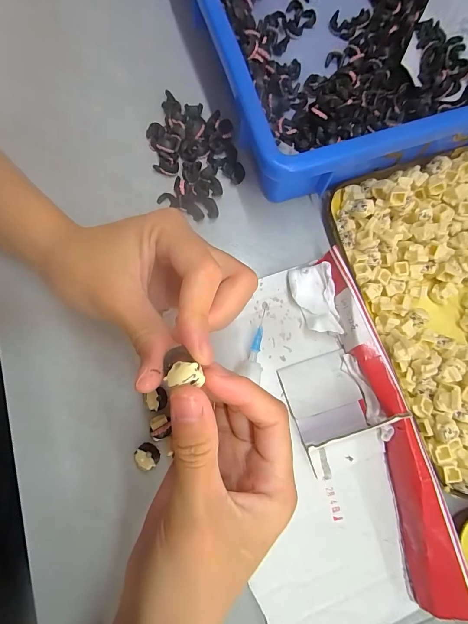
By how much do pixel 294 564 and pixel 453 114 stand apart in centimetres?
31.2

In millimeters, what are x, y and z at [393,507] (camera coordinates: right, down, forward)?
(108, 133, 214)

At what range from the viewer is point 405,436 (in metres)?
0.200

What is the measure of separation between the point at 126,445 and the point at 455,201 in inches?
11.86

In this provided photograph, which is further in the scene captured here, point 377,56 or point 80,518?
point 377,56

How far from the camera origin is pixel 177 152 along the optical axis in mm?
258

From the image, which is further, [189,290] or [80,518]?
[80,518]

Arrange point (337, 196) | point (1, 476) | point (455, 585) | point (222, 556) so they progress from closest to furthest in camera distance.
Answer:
1. point (222, 556)
2. point (455, 585)
3. point (337, 196)
4. point (1, 476)

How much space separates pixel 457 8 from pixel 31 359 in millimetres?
430

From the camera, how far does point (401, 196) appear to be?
8.98 inches

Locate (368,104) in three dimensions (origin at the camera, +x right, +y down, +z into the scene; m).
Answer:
(0.110, -0.170, 0.259)

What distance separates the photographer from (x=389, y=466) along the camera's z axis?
21.4cm

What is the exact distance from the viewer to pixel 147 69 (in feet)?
0.927

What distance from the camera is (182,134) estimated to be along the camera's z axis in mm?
257

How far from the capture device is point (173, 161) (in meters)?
0.257

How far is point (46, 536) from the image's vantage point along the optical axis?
0.665ft

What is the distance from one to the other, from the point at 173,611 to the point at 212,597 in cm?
1.6

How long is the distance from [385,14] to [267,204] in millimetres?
210

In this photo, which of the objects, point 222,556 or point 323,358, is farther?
point 323,358

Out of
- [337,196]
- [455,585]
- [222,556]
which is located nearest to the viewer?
[222,556]

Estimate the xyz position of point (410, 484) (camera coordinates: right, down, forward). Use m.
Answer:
(0.112, 0.110, 0.201)

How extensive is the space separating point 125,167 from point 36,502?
0.266 meters

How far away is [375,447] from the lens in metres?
0.219
